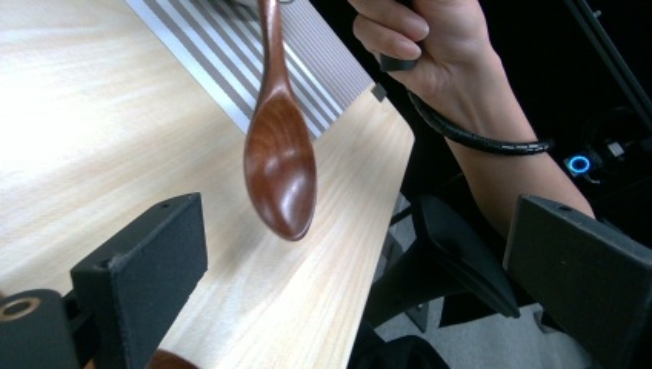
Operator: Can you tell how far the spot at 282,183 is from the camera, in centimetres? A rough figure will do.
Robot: I'd estimate 15 cm.
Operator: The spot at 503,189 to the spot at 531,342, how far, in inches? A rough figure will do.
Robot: They're about 85 in apart.
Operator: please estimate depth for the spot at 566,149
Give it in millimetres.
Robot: The depth is 1165 mm.
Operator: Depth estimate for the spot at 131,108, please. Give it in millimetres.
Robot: That's 170 mm.
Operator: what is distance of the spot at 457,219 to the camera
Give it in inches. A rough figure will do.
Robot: Close to 18 in.
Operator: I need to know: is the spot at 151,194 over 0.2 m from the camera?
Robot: no
